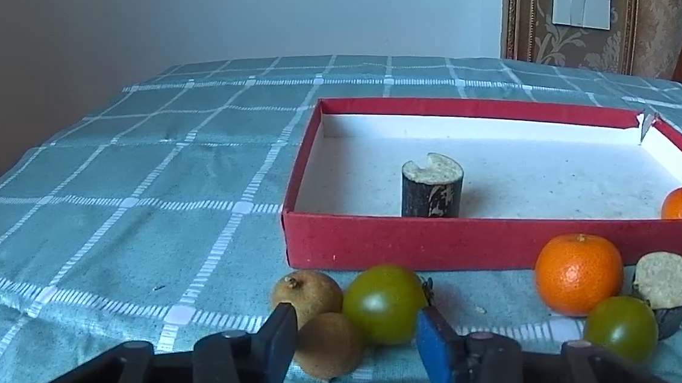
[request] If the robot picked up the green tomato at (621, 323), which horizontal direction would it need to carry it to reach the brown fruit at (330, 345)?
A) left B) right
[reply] A
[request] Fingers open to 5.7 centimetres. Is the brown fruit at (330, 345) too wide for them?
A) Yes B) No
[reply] B
